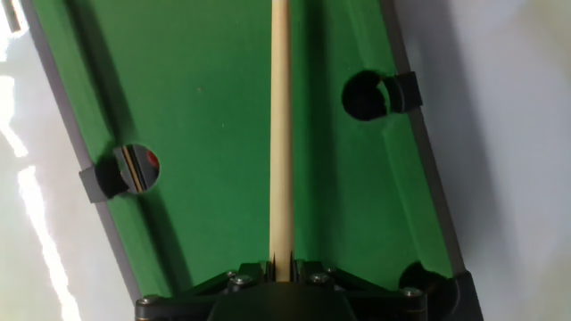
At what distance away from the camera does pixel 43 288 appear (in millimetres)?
361

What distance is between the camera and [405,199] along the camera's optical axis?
0.278m

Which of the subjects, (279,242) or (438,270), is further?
(438,270)

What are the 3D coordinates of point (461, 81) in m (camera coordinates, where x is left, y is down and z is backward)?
(-0.144, -0.062, -0.335)

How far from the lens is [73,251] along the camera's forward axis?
14.02 inches

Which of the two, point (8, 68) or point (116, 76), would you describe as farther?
point (8, 68)

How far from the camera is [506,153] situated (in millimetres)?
343

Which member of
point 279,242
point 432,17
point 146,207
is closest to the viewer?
point 279,242

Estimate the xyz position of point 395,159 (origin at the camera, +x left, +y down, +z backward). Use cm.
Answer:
(-7.3, 0.2, -27.4)

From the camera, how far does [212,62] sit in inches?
10.98

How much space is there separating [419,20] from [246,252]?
0.755ft

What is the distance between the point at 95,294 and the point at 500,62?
1.317 feet

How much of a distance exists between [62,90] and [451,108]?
294mm

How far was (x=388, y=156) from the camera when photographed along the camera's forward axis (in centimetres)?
28.1

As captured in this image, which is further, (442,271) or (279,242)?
(442,271)

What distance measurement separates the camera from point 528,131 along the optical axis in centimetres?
34.0

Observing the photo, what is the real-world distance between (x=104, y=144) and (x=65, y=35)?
0.246 ft

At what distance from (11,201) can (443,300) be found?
1.189 ft

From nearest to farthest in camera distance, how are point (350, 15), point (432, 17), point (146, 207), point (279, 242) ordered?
point (279, 242) → point (350, 15) → point (146, 207) → point (432, 17)

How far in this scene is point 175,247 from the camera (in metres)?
0.295

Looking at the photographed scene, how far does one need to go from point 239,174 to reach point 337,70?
0.100m

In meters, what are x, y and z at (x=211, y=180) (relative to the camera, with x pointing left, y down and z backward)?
(0.055, 0.017, -0.290)

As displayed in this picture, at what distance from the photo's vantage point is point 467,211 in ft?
1.149
